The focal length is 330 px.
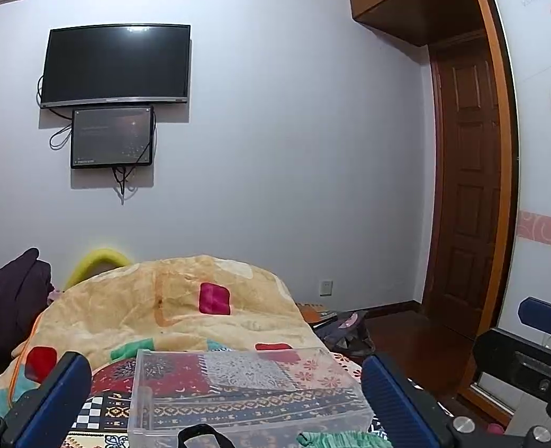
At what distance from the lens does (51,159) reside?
129.1cm

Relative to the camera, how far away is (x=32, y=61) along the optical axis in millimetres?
1165

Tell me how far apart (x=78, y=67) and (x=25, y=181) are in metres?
0.622

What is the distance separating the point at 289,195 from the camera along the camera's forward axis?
1.828 metres

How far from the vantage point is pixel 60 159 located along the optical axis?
4.298 feet

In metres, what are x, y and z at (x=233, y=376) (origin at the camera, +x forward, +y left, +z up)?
(0.440, 0.058, -0.225)

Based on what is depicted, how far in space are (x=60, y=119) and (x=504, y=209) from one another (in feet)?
6.641

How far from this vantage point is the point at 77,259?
4.602 feet

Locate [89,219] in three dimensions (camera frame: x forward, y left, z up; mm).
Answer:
(1411, 906, 41)

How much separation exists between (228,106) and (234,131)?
13.9 centimetres

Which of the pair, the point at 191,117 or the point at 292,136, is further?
the point at 292,136

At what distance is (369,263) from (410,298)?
1.916 ft

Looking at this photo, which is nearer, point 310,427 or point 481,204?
point 310,427

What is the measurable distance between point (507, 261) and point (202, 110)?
1.578m

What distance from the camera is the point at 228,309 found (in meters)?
0.824

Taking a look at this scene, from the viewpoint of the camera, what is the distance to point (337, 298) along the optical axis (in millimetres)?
2074

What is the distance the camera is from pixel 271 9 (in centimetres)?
165.3

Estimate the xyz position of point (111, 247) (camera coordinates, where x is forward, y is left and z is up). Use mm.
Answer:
(1473, 813, -105)

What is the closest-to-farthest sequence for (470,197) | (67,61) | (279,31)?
(67,61) → (279,31) → (470,197)

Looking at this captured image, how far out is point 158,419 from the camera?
326 millimetres

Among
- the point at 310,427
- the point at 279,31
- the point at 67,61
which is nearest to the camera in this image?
the point at 310,427

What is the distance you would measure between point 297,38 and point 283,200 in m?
0.999
